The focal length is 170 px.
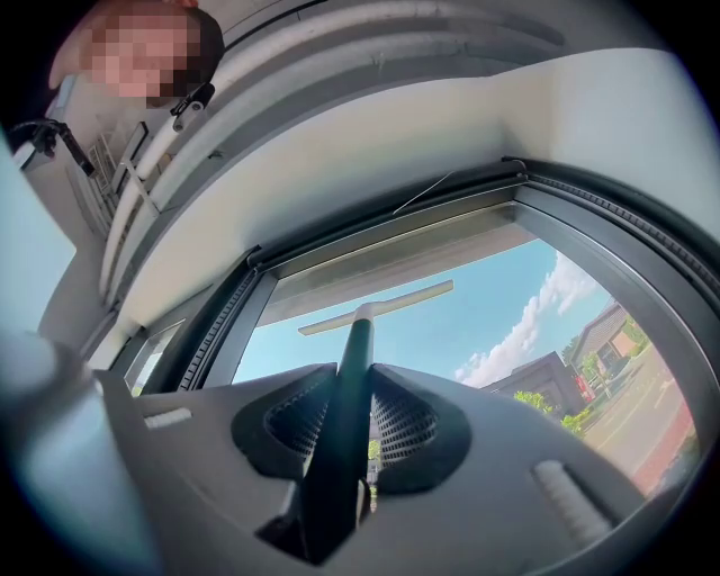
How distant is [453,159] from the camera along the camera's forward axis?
37.1 cm

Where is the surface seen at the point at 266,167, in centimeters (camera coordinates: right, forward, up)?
(-24.0, 37.0, 31.1)

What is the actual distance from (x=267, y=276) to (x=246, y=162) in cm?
32.0

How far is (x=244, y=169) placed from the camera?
36.4 centimetres

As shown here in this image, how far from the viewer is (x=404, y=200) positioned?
1.110 feet

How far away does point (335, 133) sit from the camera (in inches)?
13.16

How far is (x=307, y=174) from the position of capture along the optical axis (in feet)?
1.30

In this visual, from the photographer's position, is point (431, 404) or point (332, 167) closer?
point (431, 404)

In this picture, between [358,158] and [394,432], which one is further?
[358,158]

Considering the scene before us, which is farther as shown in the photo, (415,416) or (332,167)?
(332,167)

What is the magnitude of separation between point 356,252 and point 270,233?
0.28 meters

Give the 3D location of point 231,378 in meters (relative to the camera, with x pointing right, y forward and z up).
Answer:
(-0.221, 0.239, -0.167)

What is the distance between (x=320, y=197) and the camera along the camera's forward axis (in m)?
0.43

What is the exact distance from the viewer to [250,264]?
0.42 m

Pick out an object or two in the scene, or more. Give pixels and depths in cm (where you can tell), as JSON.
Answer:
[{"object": "pale blade", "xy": [377, 306]}, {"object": "handle", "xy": [349, 394], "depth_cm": 9.3}]

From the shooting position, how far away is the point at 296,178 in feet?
1.30

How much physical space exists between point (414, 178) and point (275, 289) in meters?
0.51

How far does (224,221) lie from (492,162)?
0.84 meters
